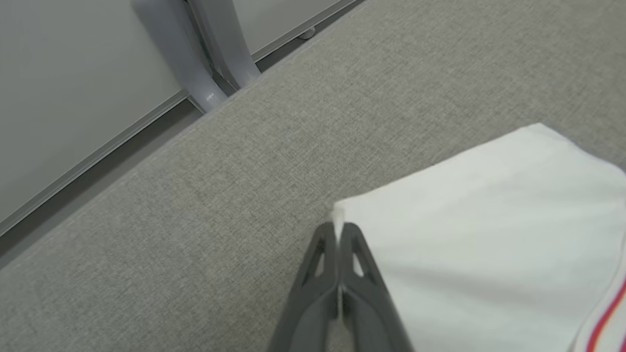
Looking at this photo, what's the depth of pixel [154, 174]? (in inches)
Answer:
6.7
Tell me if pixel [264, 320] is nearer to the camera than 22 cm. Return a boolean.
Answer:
True
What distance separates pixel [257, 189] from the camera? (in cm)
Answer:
16.2
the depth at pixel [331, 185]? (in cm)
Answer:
15.9
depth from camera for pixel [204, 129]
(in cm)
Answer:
18.1
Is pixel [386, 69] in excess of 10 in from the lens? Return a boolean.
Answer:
False
